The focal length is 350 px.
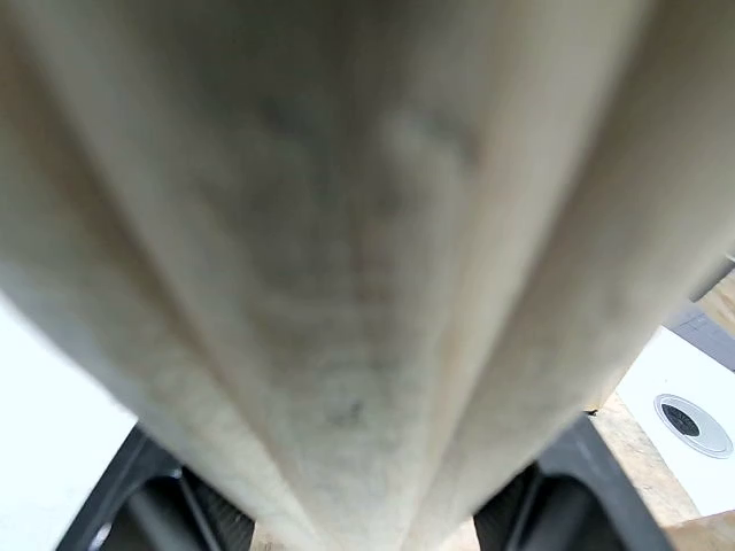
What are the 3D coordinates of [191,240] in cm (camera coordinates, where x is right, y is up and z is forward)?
(-2.1, 0.7, 4.2)

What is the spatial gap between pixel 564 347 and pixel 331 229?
0.118ft

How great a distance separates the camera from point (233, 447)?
56 mm

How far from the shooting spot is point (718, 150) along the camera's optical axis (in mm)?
38

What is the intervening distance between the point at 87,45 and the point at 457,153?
0.04 m

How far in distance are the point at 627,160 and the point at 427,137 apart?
23 mm

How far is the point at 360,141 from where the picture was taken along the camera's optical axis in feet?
0.12

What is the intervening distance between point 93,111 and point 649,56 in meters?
0.06

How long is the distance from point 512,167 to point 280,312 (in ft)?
0.11

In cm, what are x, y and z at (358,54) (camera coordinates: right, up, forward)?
(-0.1, 2.4, 3.5)

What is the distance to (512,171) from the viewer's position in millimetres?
40

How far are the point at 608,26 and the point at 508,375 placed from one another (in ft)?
0.14

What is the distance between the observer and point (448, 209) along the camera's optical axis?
0.132 feet

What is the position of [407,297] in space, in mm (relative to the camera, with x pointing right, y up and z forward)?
(5, 0, 44)

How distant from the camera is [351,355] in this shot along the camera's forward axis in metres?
0.05

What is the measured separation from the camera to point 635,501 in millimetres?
47

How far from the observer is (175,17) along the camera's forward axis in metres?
0.03

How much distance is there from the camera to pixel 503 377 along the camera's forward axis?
5.1cm
